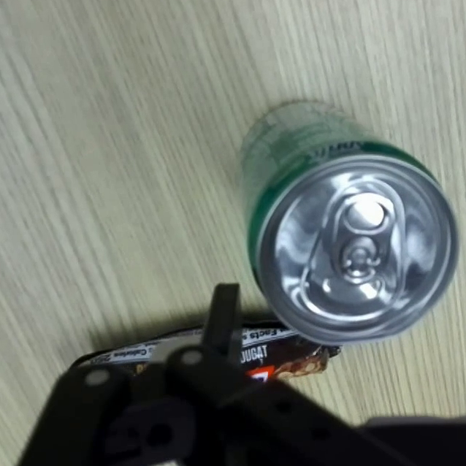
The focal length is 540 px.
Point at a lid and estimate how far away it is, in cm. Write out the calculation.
Location: (358, 239)
Edges: (259, 268), (456, 228)
Apparent size = √((456 - 259)² + (268 - 228)²) = 201 px
True size ≈ 5.2 cm
Depth = focal length · true size / apparent size = 540 · 5.2 / 201 = 14.0 cm
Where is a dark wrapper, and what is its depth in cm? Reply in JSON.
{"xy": [281, 356], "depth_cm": 25.0}
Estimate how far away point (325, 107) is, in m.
0.209
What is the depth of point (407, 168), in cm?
13.3
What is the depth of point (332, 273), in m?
0.139
